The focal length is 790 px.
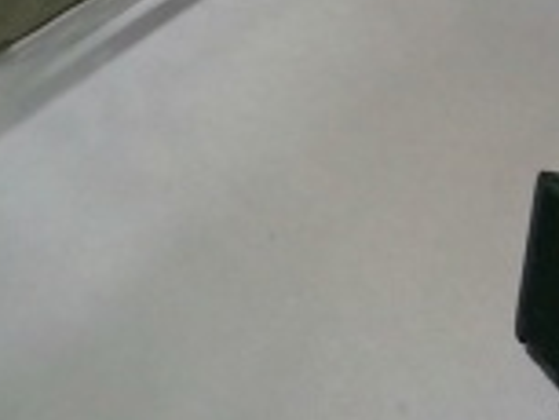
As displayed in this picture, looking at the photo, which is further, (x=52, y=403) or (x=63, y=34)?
(x=63, y=34)

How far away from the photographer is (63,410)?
189mm

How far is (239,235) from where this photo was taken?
22.4 cm

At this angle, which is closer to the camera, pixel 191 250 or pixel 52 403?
pixel 52 403

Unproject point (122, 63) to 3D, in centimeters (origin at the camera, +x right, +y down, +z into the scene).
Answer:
(-5.0, -4.7, 24.7)

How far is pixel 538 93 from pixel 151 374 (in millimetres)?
161

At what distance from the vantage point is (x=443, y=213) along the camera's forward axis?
0.793ft

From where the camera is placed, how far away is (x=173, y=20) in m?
0.260

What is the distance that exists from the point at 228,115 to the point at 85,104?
4.4cm

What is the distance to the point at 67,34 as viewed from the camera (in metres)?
0.248

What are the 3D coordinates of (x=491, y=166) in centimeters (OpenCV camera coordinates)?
(6.4, -1.4, 25.4)

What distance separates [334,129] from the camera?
25.0 cm

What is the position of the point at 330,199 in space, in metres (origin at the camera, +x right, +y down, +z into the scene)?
(0.014, -0.003, 0.236)

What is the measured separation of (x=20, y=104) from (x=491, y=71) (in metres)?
0.156

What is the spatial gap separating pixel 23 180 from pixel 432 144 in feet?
0.412

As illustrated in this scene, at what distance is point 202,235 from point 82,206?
0.035m

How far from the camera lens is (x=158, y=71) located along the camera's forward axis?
0.248 m

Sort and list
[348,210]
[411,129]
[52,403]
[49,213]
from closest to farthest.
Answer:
[52,403]
[49,213]
[348,210]
[411,129]

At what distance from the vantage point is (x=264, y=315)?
0.213m

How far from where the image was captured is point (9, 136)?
225 mm

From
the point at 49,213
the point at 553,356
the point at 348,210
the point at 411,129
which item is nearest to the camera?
the point at 553,356

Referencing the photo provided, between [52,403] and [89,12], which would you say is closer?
[52,403]

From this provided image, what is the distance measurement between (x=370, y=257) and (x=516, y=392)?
0.050m
